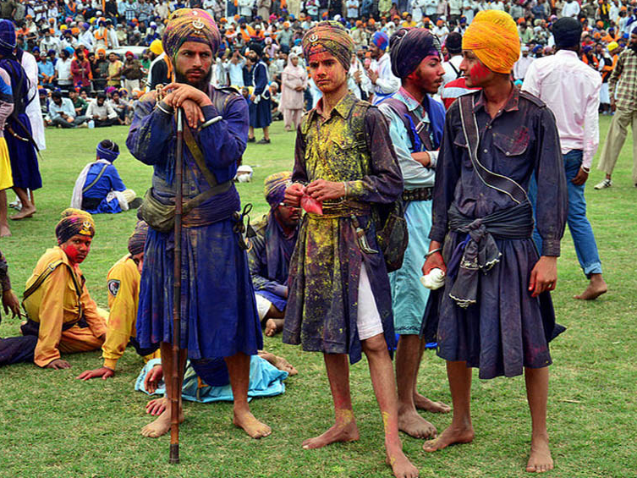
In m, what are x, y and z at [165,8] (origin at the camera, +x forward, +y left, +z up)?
(36.67, 6.83, 10.27)

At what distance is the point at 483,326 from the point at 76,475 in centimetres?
198

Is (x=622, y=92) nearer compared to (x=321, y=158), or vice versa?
(x=321, y=158)

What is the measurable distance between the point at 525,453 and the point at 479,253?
1.05m

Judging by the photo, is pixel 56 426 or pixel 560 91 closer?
pixel 56 426

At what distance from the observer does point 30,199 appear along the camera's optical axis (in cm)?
1015

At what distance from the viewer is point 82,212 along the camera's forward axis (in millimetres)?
5429

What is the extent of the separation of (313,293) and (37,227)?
646 centimetres

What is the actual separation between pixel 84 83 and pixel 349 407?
2347 centimetres

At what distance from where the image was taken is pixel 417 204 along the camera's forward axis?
448 cm

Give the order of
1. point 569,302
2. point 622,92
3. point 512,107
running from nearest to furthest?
point 512,107, point 569,302, point 622,92

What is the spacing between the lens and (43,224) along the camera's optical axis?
9659 mm

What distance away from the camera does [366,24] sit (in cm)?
3525

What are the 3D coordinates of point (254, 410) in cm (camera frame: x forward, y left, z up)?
(460, 36, -96)

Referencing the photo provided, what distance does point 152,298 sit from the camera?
13.5 feet

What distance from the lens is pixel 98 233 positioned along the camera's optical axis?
367 inches

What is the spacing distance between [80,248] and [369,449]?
8.20 ft

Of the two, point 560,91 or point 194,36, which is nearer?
point 194,36

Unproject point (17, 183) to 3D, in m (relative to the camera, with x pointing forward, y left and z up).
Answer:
(9.67, 3.52, 0.65)

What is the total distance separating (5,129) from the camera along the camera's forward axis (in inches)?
365

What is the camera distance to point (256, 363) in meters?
4.87

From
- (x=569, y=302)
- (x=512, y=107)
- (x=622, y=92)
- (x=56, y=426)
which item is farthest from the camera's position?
(x=622, y=92)

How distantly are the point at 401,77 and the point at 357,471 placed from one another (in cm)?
212
